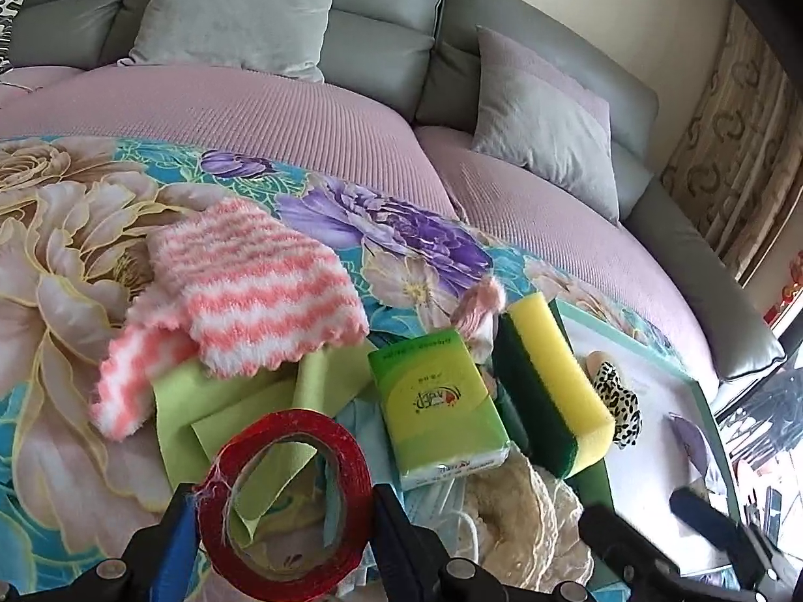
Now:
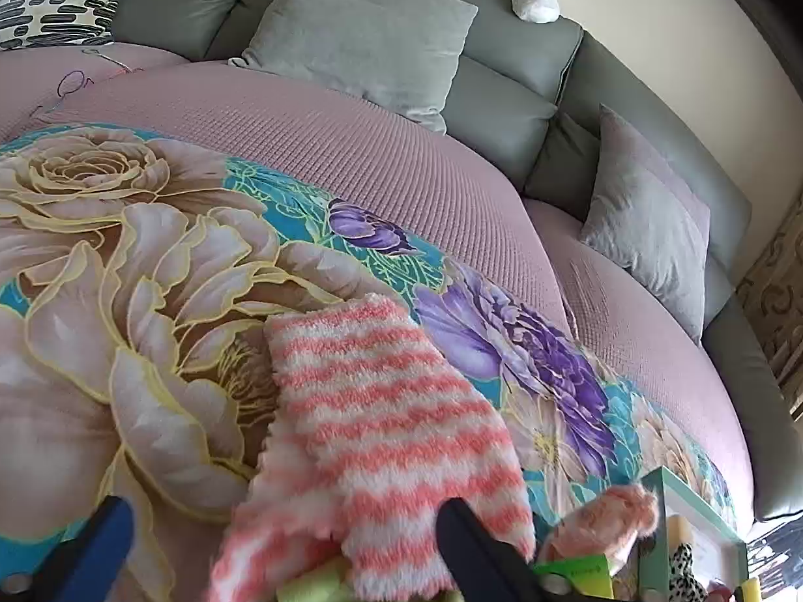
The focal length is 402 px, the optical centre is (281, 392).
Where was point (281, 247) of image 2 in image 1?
[159, 189]
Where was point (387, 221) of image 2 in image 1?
[257, 158]
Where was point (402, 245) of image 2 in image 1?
[266, 170]
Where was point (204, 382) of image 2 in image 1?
[103, 281]
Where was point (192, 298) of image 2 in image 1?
[92, 233]
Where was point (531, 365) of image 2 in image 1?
[397, 236]
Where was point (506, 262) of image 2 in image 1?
[377, 170]
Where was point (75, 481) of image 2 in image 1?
[16, 359]
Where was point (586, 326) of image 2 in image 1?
[477, 214]
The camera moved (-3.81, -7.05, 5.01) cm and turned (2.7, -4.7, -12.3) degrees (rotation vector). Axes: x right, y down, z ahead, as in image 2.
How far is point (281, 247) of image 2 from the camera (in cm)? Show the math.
In image 1: (159, 189)
Lens distortion: too large to triangulate
Estimated depth: about 24.3 cm
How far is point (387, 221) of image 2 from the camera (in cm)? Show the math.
In image 1: (257, 158)
Lens distortion: too large to triangulate
Estimated depth: about 31.4 cm
